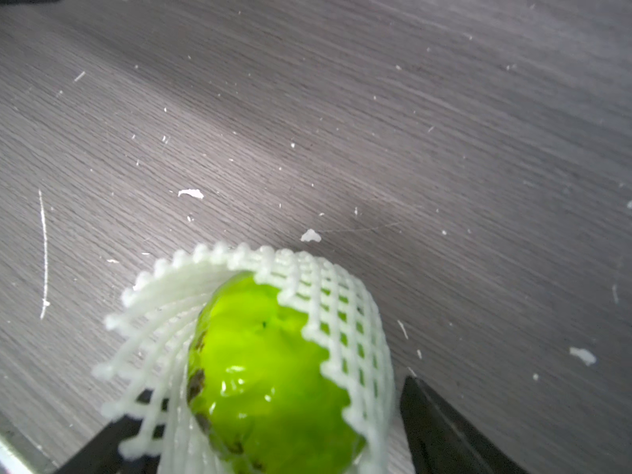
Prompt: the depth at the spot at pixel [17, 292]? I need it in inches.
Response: The spot at pixel [17, 292] sits about 6.1 inches away.

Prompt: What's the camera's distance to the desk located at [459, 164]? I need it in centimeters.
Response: Its depth is about 14.0 centimeters.

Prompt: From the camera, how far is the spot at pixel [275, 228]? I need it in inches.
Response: 5.7 inches, roughly.

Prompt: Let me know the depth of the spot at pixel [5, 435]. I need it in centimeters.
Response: 15.0 centimeters.

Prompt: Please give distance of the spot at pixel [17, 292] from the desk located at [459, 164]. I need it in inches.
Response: Best guess: 10.9 inches.

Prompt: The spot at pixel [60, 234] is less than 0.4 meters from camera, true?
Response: Yep

